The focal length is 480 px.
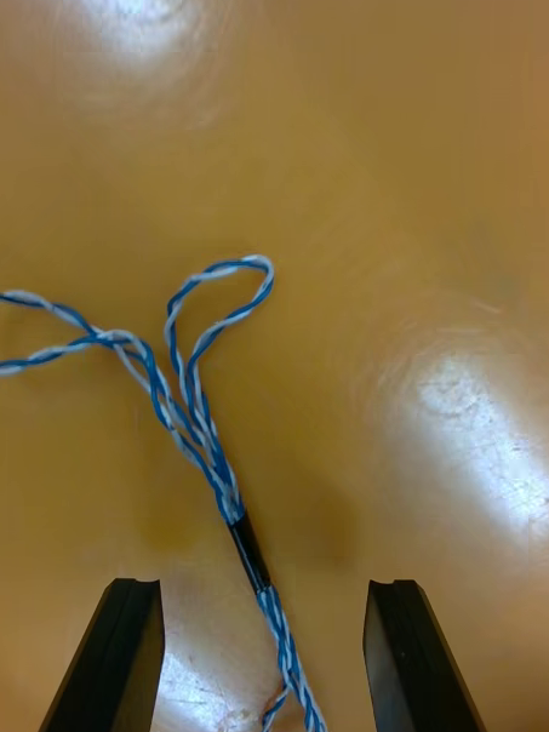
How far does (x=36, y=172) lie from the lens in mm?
94

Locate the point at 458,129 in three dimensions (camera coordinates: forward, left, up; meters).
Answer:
(0.096, -0.037, 0.048)

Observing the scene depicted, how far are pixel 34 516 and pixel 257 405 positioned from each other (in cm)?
5.9

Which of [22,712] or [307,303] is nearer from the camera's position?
[307,303]

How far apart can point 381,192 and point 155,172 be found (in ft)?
0.151

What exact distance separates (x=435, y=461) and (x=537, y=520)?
0.032 meters

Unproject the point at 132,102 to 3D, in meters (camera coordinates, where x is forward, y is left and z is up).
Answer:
(0.092, 0.028, 0.051)

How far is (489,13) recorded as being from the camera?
0.091m

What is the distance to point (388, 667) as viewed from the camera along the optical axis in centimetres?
8.3

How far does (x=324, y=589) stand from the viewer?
0.120 metres

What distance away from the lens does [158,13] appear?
88 millimetres

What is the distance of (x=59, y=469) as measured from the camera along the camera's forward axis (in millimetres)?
109

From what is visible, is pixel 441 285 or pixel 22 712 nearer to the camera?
pixel 441 285

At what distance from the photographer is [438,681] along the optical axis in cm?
7.6

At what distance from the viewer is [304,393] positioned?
10.7cm

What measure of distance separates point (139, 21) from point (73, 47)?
1.4cm

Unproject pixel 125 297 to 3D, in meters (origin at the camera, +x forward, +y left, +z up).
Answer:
(0.101, 0.032, 0.015)

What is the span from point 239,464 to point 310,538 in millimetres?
26

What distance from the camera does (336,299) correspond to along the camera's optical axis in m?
0.103

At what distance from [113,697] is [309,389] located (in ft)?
0.216
